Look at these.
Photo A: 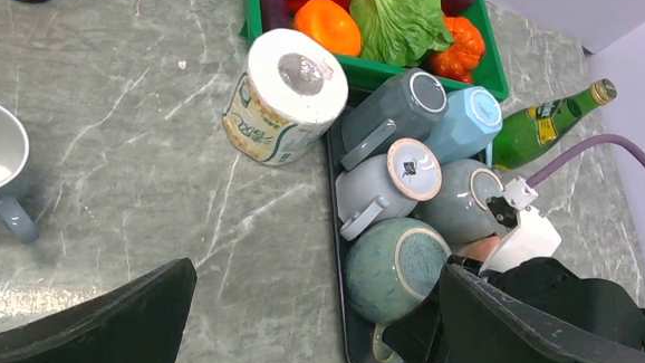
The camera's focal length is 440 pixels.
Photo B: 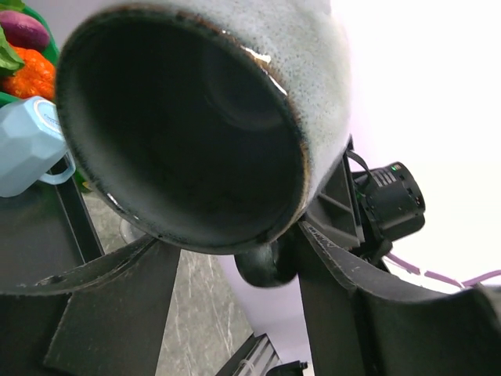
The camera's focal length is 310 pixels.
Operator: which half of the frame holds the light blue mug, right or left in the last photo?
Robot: Left
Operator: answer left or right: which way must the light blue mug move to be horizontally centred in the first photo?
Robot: Right
